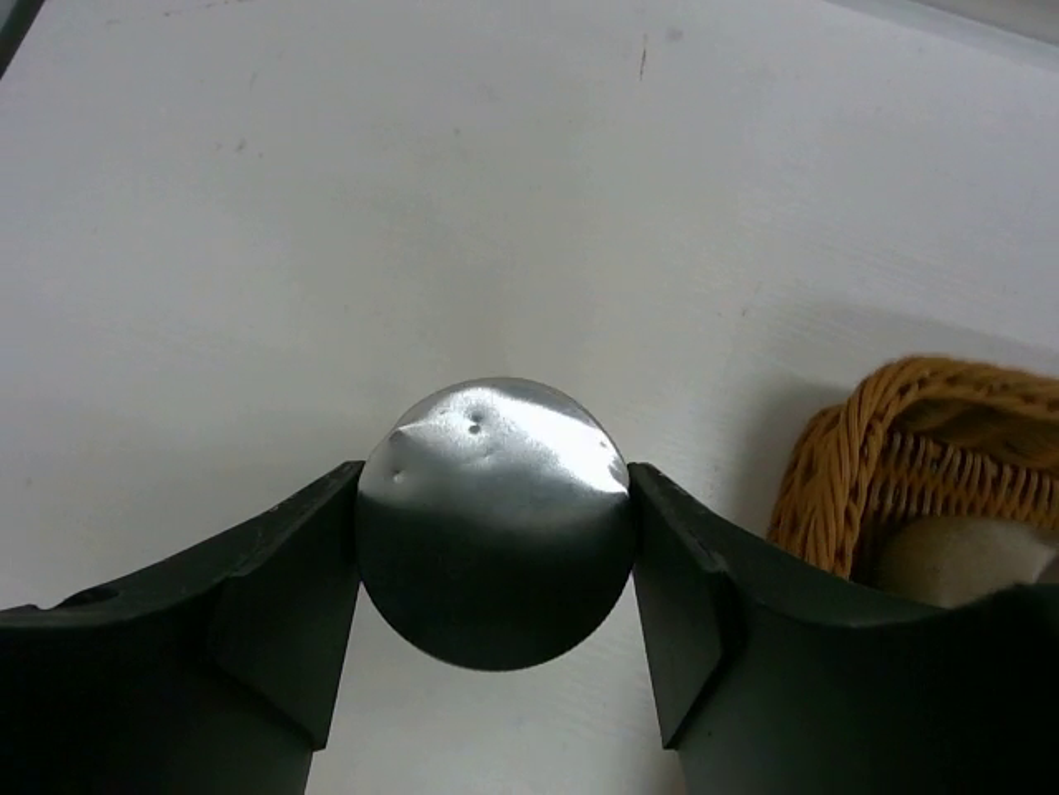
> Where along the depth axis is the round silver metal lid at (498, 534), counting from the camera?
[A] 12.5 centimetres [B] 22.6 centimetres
A
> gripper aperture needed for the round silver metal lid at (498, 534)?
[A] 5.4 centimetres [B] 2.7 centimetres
A
